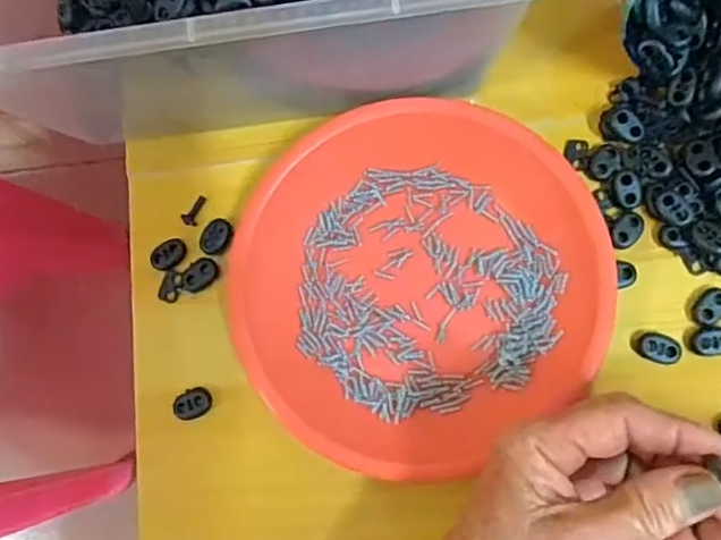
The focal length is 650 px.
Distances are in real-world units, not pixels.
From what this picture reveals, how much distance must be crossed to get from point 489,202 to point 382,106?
0.079m

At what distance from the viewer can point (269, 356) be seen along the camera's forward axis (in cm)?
34.4

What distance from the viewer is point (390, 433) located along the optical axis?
0.338 m

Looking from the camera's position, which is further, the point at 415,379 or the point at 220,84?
the point at 220,84

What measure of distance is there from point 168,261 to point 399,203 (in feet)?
0.450

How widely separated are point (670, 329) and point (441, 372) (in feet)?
0.405

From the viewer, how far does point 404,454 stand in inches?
13.00

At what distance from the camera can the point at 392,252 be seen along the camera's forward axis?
0.362 meters

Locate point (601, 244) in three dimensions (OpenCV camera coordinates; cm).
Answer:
(12.2, -1.3, 32.8)

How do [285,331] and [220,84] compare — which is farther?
[220,84]

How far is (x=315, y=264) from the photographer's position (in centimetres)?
36.5

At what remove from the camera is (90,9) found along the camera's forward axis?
1.219ft

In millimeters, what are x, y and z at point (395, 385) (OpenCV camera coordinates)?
(19, 62, 350)

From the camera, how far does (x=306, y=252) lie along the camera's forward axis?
36.6cm

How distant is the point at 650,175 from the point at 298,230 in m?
0.194

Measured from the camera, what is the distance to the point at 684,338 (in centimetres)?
34.1

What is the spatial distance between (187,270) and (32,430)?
659mm

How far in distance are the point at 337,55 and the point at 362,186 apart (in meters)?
0.074

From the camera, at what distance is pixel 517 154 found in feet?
1.128

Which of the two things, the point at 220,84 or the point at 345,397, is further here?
the point at 220,84

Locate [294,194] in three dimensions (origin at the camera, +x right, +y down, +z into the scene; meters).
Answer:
(-0.037, -0.042, 0.362)
